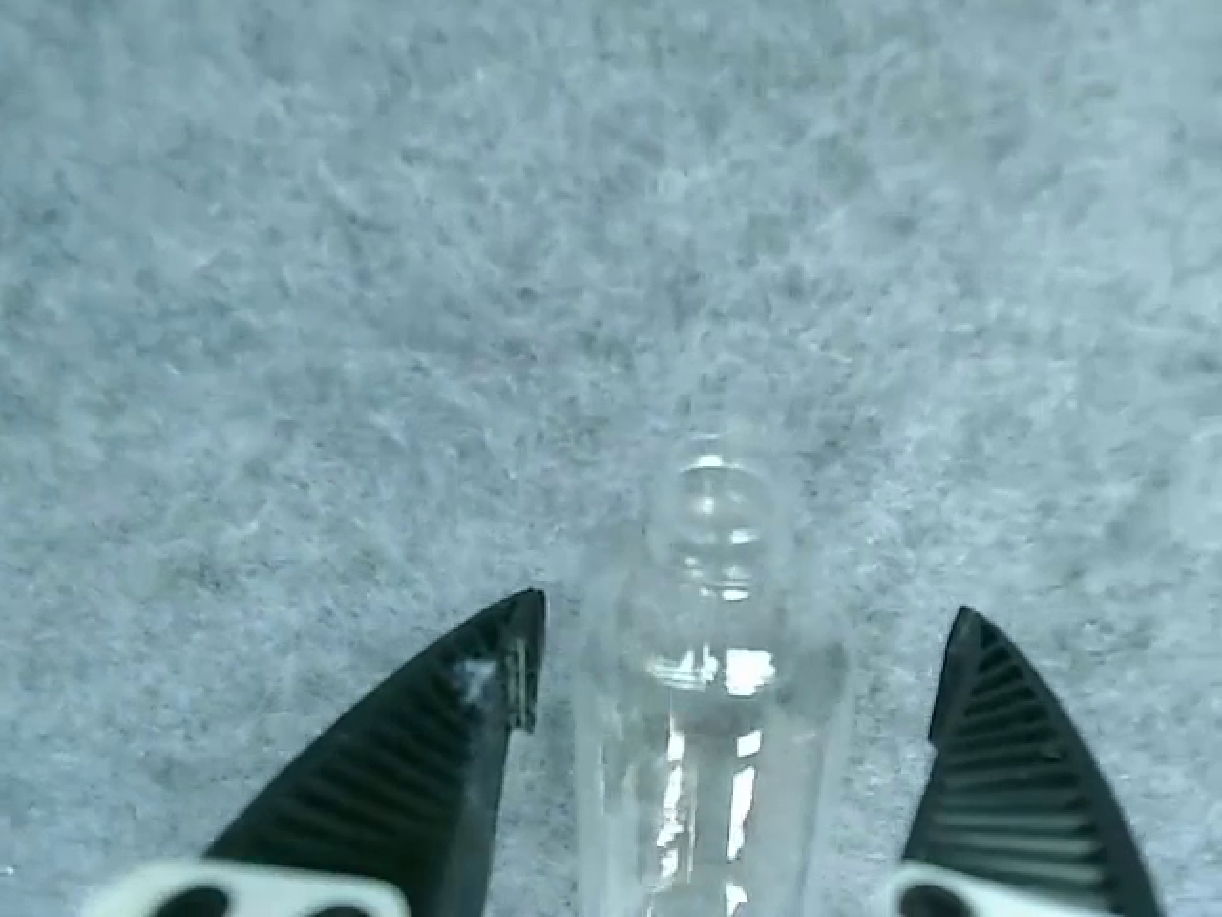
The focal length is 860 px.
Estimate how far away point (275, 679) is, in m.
0.161
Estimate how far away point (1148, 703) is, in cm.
14.5
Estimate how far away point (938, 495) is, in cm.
13.1
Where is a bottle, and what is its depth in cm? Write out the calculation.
Location: (711, 682)
Edges: (575, 675), (850, 675)
Span in pixels = 850 - 575 = 275 px
Actual span ≈ 4.8 cm
Distance = focal length · actual span / span in pixels = 860 · 4.8 / 275 = 15.0 cm
